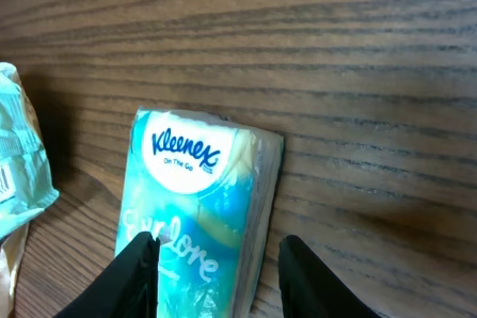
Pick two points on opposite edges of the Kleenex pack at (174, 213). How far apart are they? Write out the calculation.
True size ≈ 5.4 cm
Edge pixels: (121, 204), (266, 230)
Apparent size = √((266 − 121)² + (230 − 204)²) = 147 px
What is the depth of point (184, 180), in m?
0.114
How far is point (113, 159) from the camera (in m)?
0.169
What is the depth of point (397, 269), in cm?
10.9
